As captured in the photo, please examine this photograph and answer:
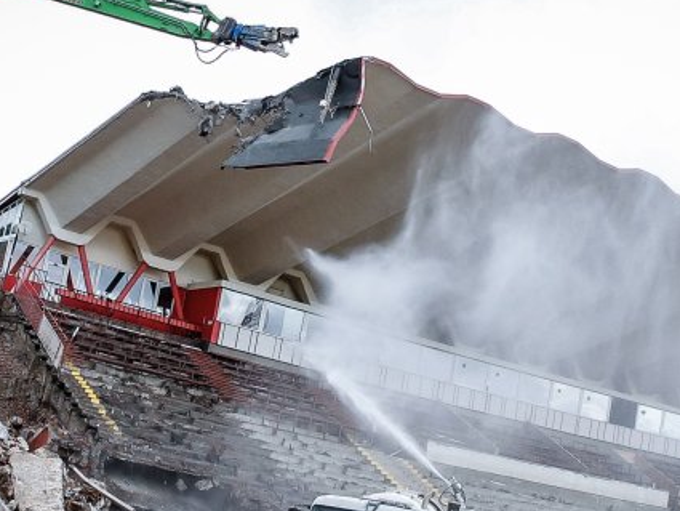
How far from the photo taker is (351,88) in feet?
77.2

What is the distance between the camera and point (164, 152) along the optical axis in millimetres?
32983

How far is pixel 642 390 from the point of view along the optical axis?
161ft

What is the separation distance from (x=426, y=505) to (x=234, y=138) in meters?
15.6

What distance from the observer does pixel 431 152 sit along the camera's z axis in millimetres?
33140

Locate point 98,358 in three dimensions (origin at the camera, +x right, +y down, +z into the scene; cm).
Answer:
(-614, 261, 3059)

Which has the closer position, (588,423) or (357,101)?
(357,101)

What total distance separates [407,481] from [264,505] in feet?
23.2

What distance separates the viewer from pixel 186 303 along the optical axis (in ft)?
129

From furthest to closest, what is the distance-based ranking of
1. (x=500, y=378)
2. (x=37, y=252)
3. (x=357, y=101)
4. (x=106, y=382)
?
(x=500, y=378) > (x=37, y=252) > (x=106, y=382) > (x=357, y=101)

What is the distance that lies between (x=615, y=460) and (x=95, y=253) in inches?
811

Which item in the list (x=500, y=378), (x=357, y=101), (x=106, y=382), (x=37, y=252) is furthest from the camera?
(x=500, y=378)

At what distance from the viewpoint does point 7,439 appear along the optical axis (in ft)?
70.0

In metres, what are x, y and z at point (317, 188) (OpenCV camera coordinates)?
(-0.66, -2.01, 35.73)

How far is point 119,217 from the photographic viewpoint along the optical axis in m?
37.9

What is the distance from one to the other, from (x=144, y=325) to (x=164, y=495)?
13695 millimetres

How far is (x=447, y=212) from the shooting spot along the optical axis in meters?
36.1

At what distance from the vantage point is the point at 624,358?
47.1m

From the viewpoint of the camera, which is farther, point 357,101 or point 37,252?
point 37,252

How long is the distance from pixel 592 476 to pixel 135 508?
771 inches

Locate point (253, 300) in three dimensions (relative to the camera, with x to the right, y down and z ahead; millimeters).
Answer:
(-2742, 1432, 38099)

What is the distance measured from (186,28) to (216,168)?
910 cm

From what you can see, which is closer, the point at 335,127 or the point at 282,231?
the point at 335,127
